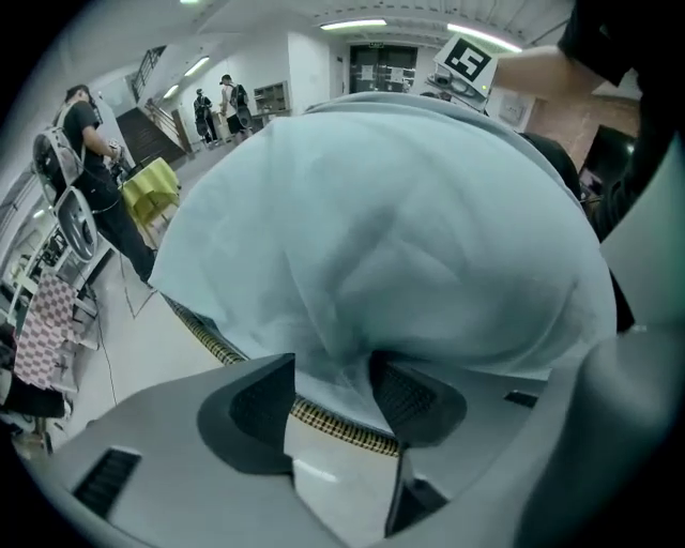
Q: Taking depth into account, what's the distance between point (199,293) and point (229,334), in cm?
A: They're about 7.4 centimetres apart.
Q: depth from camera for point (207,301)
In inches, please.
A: That's 6.6 inches.
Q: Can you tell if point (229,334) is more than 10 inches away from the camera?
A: no
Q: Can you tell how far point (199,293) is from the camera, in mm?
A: Estimated at 169 millimetres.
